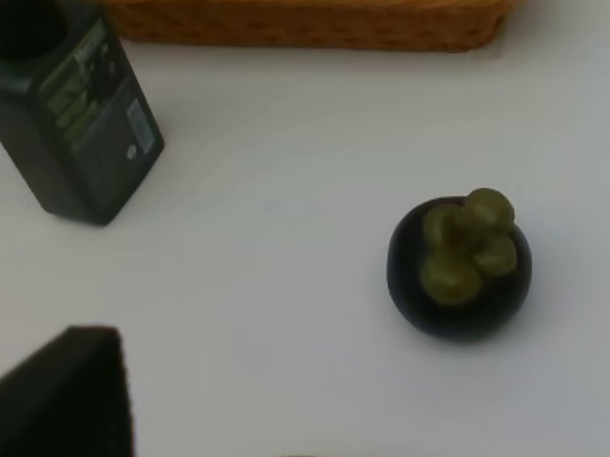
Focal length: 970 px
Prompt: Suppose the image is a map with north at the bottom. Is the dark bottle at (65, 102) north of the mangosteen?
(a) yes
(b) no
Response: (b) no

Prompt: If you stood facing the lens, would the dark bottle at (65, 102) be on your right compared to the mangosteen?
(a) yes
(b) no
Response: (a) yes

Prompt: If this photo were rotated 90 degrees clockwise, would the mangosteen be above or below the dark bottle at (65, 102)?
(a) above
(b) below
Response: (b) below

